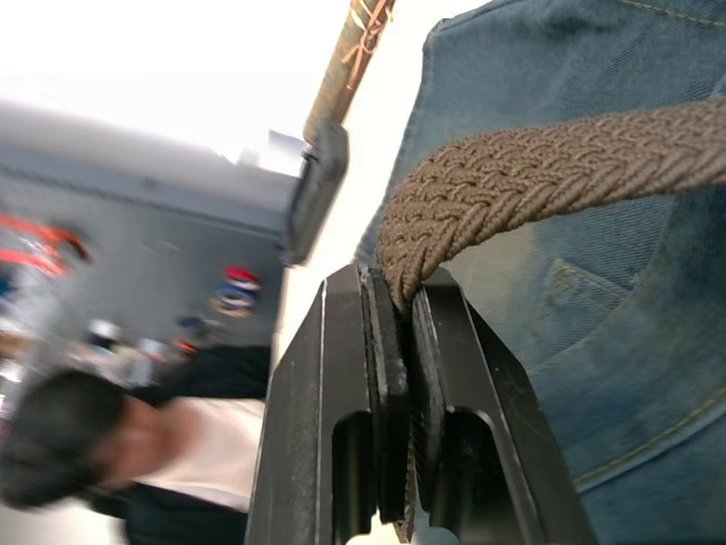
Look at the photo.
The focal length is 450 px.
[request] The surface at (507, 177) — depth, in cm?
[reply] 7.2
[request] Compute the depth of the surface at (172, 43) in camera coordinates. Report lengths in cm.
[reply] 67.2
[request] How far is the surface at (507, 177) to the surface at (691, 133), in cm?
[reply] 2.7
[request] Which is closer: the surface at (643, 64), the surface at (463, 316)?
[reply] surface at (463, 316)
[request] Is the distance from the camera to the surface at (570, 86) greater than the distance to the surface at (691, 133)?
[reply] Yes
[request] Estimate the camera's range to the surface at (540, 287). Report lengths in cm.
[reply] 17.7
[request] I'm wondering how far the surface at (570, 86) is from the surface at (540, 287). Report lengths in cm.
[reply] 8.6
